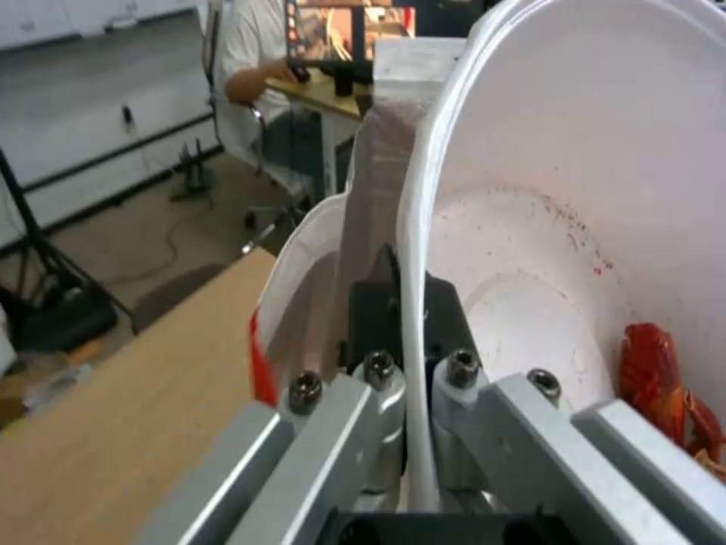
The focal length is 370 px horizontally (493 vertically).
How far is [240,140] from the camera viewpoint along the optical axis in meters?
1.893

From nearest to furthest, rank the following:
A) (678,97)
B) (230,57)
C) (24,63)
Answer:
(678,97)
(230,57)
(24,63)

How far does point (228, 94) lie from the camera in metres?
1.732

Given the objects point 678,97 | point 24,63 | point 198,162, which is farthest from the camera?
point 198,162

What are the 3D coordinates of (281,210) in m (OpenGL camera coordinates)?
(-0.550, 0.328, -2.523)

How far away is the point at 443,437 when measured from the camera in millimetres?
99

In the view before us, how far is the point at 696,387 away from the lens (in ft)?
0.607

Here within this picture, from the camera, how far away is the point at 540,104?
18.6 cm

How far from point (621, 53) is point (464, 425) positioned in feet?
0.533

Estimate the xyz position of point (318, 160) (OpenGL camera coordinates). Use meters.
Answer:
(-0.194, 0.380, -1.646)

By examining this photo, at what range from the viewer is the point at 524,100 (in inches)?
7.20

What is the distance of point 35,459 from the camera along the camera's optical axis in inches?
17.32

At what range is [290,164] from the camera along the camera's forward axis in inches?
68.75

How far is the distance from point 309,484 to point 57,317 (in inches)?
86.89

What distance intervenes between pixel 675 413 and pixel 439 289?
0.433 ft

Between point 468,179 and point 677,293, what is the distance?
0.119 m

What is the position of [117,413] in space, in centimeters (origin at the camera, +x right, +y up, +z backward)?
(-32.3, -13.7, -48.3)

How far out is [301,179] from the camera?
1.760m

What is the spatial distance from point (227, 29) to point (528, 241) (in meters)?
1.889

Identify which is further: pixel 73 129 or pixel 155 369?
pixel 73 129

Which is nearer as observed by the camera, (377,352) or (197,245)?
(377,352)

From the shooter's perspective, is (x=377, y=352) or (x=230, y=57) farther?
(x=230, y=57)

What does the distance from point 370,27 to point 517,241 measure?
3.756ft
